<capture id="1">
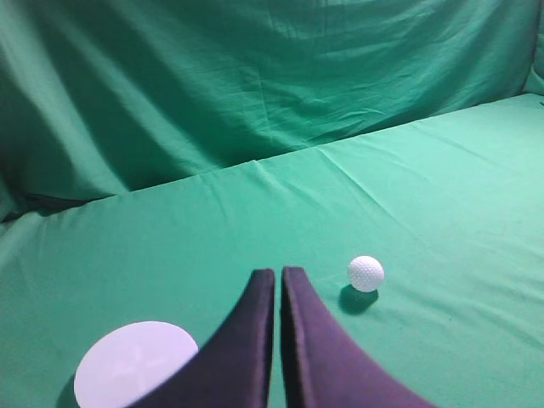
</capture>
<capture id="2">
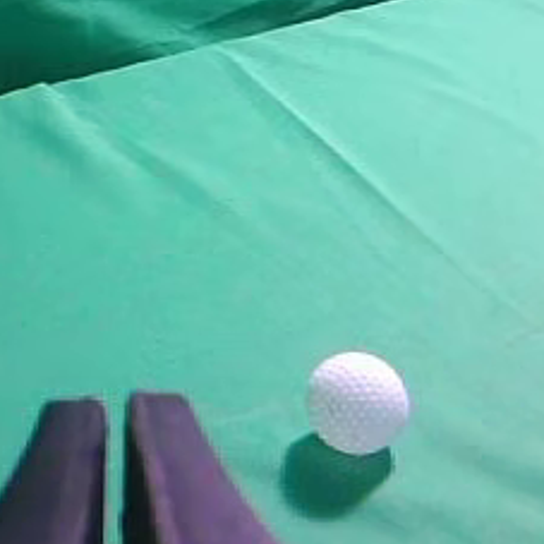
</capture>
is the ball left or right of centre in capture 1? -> right
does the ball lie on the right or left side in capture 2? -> right
